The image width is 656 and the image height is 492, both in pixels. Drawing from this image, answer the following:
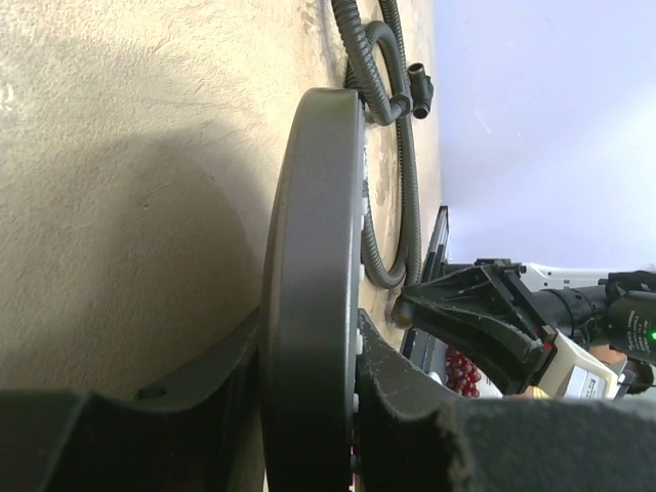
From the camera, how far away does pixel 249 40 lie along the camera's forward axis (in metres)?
0.156

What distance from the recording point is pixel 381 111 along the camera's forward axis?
0.917 feet

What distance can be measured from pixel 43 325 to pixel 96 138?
0.043 m

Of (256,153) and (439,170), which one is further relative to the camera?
(439,170)

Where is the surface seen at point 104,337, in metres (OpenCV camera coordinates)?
(-0.055, 0.021, 0.094)

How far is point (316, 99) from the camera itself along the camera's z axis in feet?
0.310

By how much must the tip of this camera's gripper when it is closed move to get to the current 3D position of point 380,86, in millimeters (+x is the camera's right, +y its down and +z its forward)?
(38, -128, 106)

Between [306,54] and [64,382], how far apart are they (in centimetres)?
18.4

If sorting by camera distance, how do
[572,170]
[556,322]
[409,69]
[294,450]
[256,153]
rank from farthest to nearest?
[572,170] > [409,69] > [556,322] > [256,153] > [294,450]

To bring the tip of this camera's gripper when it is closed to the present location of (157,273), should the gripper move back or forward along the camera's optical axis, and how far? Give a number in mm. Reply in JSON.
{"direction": "back", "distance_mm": 38}

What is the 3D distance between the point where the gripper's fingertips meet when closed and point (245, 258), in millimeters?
33

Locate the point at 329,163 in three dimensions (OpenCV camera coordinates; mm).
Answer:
(-1, -18, 84)

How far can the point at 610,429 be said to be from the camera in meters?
0.032

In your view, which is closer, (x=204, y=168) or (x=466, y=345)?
(x=204, y=168)

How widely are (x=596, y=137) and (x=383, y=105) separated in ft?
2.513

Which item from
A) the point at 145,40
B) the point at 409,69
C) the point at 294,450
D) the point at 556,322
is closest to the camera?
the point at 294,450

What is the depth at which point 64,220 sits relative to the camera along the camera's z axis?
0.279 ft

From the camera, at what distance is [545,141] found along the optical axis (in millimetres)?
859

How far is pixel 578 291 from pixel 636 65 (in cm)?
65.8

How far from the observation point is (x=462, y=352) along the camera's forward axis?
0.357 metres

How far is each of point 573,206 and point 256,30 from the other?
926mm

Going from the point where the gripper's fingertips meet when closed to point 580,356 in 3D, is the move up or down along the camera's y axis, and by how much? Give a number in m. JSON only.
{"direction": "down", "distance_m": 0.054}

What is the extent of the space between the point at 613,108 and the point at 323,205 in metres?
0.951

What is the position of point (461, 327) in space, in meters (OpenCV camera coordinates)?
(0.111, 0.068, 0.349)

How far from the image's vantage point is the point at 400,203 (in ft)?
1.445

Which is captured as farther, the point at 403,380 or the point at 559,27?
the point at 559,27

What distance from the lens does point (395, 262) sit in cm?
40.2
